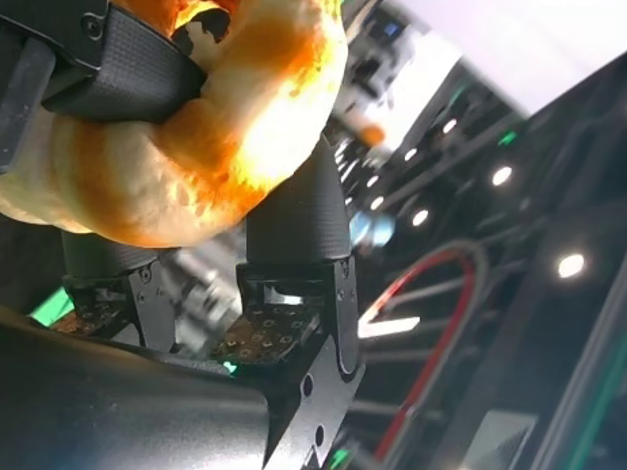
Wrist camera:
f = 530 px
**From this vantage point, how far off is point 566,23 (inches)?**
82.8

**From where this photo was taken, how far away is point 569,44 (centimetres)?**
216.9

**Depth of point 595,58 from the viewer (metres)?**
2.171

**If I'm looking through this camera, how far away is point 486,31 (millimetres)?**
2318

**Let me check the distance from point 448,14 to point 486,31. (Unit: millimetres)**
179

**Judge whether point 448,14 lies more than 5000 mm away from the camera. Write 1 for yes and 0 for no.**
0

